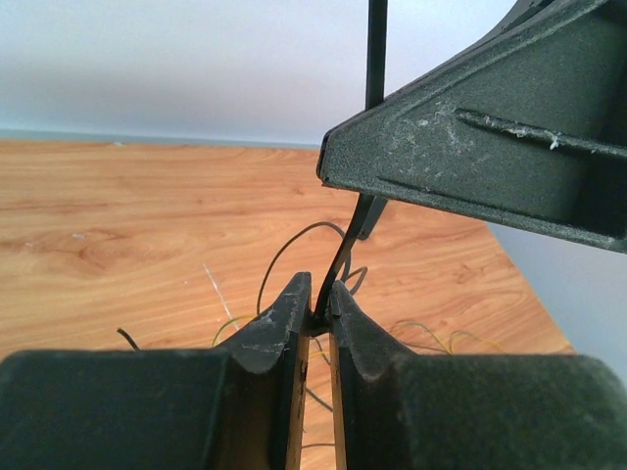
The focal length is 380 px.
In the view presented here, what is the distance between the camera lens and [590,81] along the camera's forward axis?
0.318ft

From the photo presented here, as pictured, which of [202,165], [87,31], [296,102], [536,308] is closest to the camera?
[87,31]

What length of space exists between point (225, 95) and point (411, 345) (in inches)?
16.02

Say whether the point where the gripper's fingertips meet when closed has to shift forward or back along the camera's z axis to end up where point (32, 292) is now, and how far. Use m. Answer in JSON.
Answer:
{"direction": "forward", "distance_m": 0.182}

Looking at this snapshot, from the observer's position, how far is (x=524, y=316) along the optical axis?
63.7 centimetres

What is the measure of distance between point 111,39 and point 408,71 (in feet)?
1.39

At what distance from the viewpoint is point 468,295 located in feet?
1.97

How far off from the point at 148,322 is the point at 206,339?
0.06 m

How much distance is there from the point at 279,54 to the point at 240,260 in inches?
10.50

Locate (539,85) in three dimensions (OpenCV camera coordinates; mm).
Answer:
(55, -38, 95)

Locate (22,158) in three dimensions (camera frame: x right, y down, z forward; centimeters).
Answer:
(-31.2, -8.4, 39.6)

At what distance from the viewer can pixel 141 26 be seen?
15.35 inches

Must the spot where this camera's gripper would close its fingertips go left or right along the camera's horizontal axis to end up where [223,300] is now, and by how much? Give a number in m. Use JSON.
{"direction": "left", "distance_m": 0.102}

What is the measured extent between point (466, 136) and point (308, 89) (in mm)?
500

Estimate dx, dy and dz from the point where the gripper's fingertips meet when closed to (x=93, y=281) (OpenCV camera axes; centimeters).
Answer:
(-21.4, 2.2, 21.0)

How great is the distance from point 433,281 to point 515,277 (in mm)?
215

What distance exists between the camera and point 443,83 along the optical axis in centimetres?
9.0

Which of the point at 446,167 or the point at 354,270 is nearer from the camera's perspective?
the point at 446,167

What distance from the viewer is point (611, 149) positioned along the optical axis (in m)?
0.09

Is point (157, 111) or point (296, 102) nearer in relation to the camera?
point (157, 111)

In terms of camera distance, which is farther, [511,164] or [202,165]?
[202,165]

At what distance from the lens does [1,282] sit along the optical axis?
12.78 inches

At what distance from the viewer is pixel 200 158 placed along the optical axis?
0.51m

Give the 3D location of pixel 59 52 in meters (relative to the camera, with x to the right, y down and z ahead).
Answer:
(-0.260, -0.186, 0.378)

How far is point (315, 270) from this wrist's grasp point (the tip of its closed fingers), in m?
0.34

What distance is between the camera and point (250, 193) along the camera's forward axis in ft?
1.70

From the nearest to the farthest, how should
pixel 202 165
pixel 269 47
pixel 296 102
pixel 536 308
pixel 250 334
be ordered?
pixel 250 334
pixel 269 47
pixel 202 165
pixel 296 102
pixel 536 308
